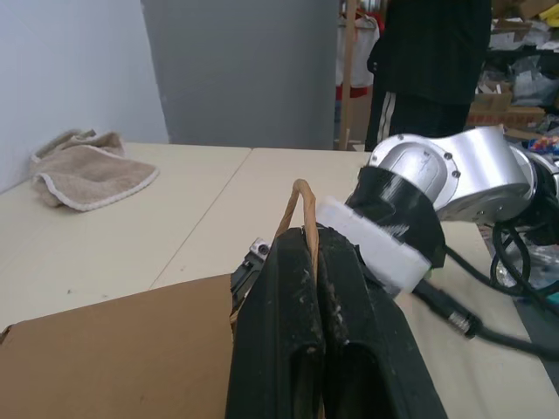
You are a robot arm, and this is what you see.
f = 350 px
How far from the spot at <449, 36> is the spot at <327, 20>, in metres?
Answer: 0.328 m.
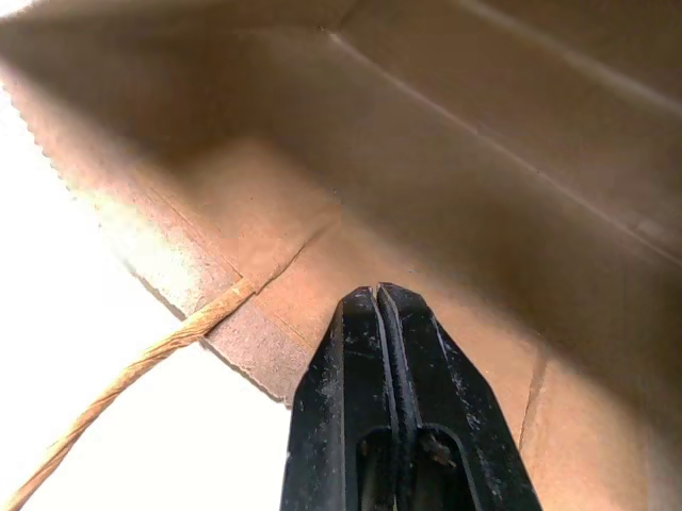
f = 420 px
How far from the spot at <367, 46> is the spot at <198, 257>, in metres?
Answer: 0.148 m.
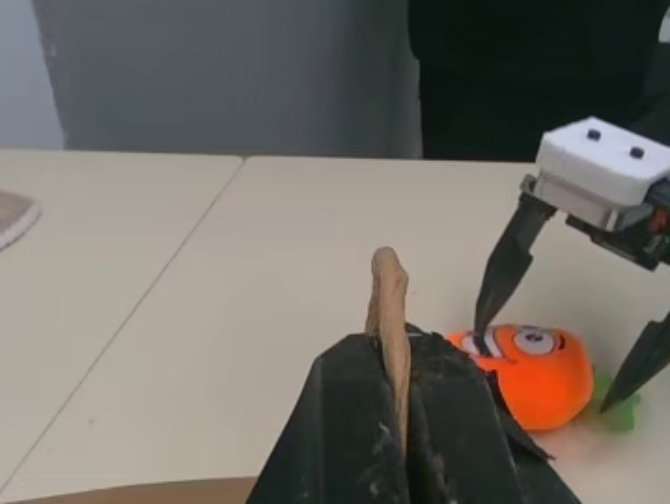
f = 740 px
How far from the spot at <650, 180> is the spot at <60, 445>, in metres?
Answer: 0.300 m.
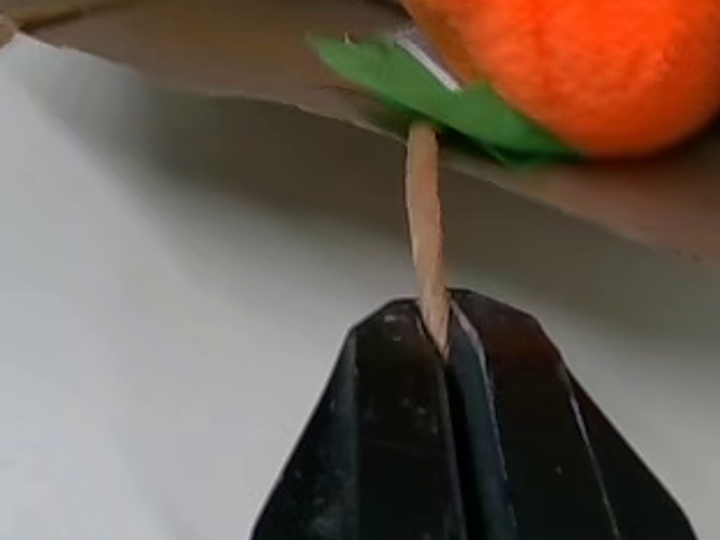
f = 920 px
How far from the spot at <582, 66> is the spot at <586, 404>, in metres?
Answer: 0.070 m.
